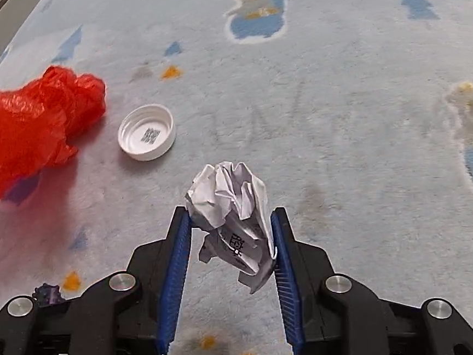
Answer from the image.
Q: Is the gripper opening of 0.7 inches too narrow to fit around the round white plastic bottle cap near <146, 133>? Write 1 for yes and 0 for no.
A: 1
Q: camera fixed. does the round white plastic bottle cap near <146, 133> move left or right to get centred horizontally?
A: Right.
